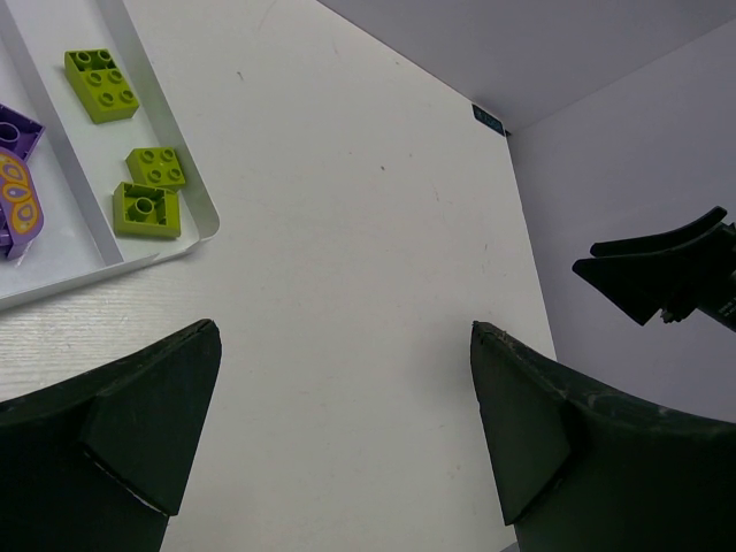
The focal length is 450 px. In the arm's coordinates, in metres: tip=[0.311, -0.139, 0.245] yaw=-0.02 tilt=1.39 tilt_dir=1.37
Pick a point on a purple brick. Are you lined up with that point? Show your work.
Purple brick: at (21, 132)
Where the gripper would land if it went straight down: (113, 408)
Offset right in the picture ≈ -0.100 m
Offset up in the picture ≈ 0.163 m
Picture right, in the arm's axes = (cos(yaw), sin(yaw)) = (cos(-0.02), sin(-0.02)) = (1.000, -0.020)
Picture up, in the arm's axes = (-sin(yaw), cos(yaw)) = (0.020, 1.000)
Move = offset right × picture right + offset up × picture up = -0.100 × (1.000, -0.020) + 0.163 × (0.020, 1.000) = (-0.097, 0.165) m
New position = tip + move = (0.311, -0.139) + (-0.097, 0.165) = (0.214, 0.026) m
Length of the move = √((-0.097)² + 0.165²) = 0.191 m
Lined up (within 0.02 m)? 0.191 ≥ 0.02, so no
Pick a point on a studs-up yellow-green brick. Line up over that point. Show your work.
Studs-up yellow-green brick: at (100, 86)
Where the gripper would land if it went straight down: (113, 408)
Offset right in the picture ≈ -0.068 m
Offset up in the picture ≈ 0.222 m
Picture right, in the arm's axes = (cos(yaw), sin(yaw)) = (cos(-0.02), sin(-0.02)) = (1.000, -0.020)
Picture up, in the arm's axes = (-sin(yaw), cos(yaw)) = (0.020, 1.000)
Move = offset right × picture right + offset up × picture up = -0.068 × (1.000, -0.020) + 0.222 × (0.020, 1.000) = (-0.064, 0.223) m
New position = tip + move = (0.311, -0.139) + (-0.064, 0.223) = (0.247, 0.084) m
Length of the move = √((-0.064)² + 0.223²) = 0.232 m
Lined up before the move (within 0.02 m)? 0.232 ≥ 0.02, so no
